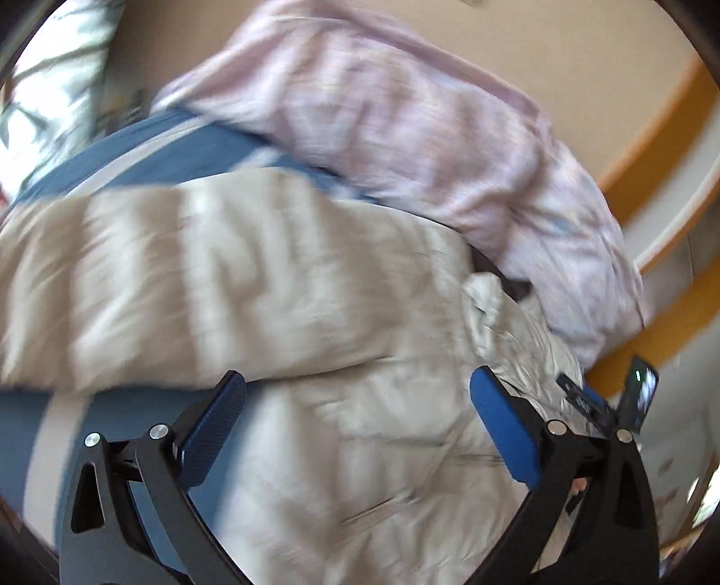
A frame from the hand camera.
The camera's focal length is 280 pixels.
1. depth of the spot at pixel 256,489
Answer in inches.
4.3 in.
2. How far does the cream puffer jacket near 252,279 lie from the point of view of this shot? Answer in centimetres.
18.3 cm.
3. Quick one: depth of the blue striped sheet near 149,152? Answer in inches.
8.8 in.
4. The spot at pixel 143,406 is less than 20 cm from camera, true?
Yes.
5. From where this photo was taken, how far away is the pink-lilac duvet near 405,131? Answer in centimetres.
33.9 cm.
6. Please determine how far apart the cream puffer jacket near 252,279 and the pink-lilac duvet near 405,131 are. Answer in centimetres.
30.2 cm.
